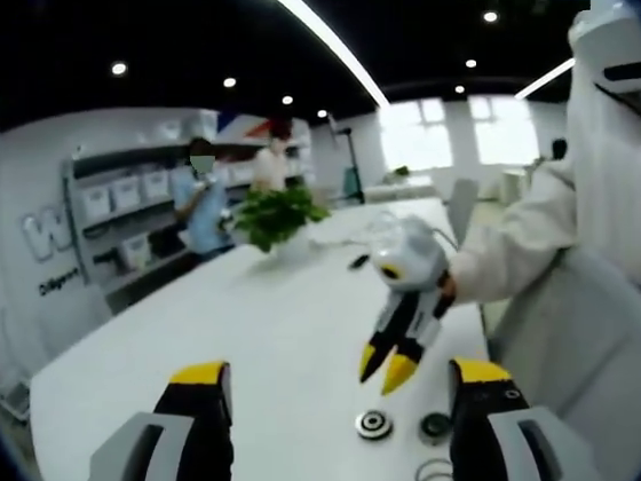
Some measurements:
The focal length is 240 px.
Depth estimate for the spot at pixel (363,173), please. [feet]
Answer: 16.5 ft.
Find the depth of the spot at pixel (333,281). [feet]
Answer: 2.3 ft.
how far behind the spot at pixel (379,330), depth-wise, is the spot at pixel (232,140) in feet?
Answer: 8.1 ft.
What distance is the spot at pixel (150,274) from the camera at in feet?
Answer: 6.8 ft.
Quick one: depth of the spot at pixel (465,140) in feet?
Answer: 13.3 ft.
